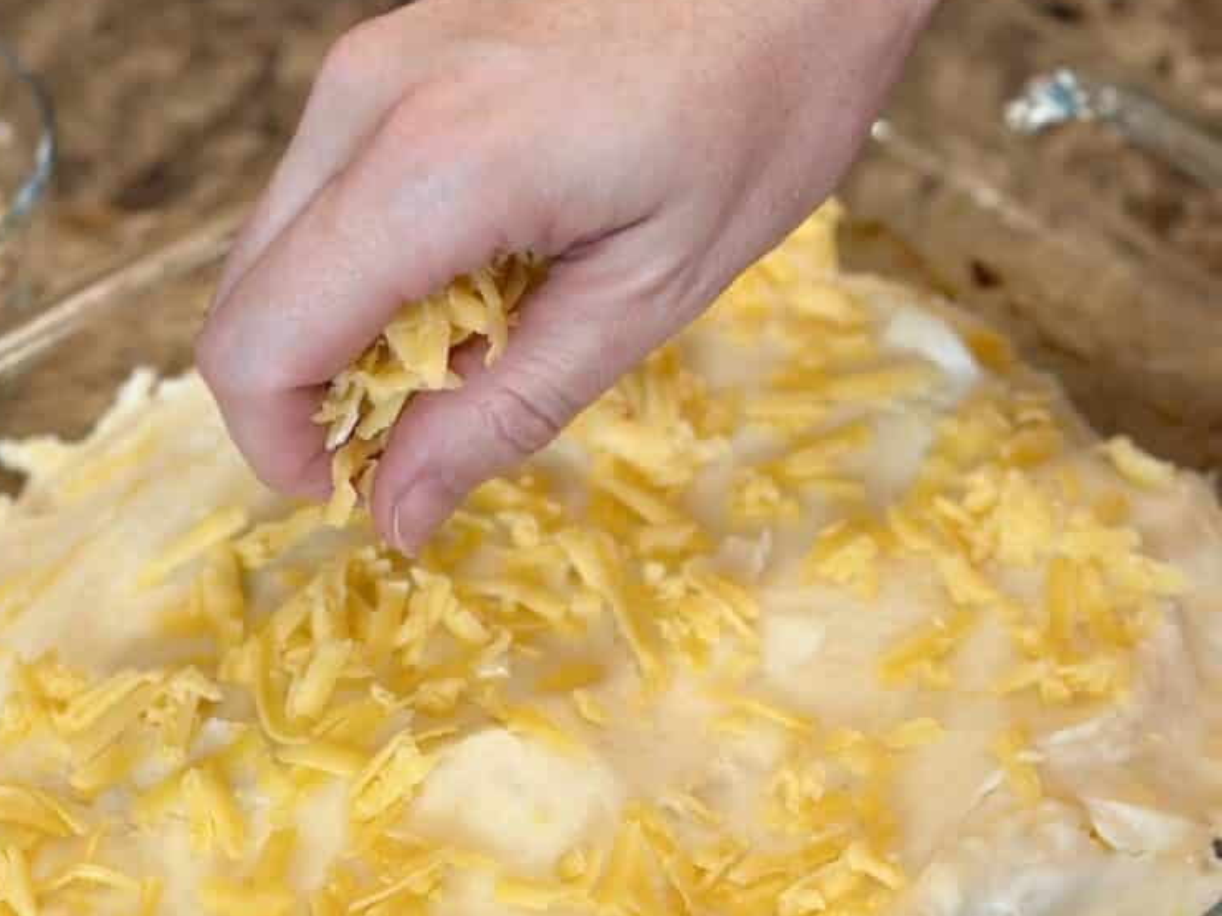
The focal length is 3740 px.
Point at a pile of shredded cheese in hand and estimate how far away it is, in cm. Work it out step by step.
Position in the image: (415, 369)
Opposite edges: (329, 521), (520, 253)
Size in pixels = √((520 - 329)² + (521 - 253)²) = 329 px
Actual size ≈ 5.2 cm
Depth = focal length × actual size / size in pixels = 3740 × 5.2 / 329 = 59.1 cm
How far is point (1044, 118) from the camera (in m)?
0.806
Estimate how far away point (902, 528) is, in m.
0.675
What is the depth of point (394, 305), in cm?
56.5
